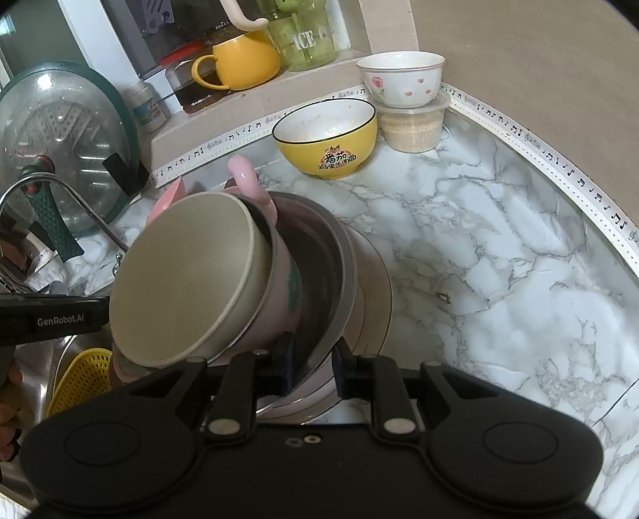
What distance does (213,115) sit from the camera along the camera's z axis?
14.63 inches

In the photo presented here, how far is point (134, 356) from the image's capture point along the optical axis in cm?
12.7

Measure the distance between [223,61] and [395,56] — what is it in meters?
0.241

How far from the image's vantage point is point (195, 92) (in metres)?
0.356

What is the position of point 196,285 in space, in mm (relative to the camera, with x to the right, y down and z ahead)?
(-75, 10, 180)

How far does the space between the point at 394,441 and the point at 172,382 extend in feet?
0.209

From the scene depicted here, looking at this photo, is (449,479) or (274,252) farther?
(274,252)

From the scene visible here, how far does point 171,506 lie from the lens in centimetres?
3.2

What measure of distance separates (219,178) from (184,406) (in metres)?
0.423

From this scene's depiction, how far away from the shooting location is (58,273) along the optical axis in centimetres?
46.3

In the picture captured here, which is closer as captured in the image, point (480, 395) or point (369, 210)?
point (480, 395)

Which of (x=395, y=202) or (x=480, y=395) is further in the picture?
(x=395, y=202)

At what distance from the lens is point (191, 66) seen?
0.324 metres

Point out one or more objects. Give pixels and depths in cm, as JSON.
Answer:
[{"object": "pink handled cup", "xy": [280, 307], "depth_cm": 13.7}, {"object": "marble counter", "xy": [499, 260], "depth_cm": 23.8}]

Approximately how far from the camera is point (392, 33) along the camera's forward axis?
323 mm

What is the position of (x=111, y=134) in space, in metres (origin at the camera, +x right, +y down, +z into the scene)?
(-0.287, -0.192, 0.317)

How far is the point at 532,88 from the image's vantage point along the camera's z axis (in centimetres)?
19.0

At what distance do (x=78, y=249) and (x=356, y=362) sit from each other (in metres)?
0.439
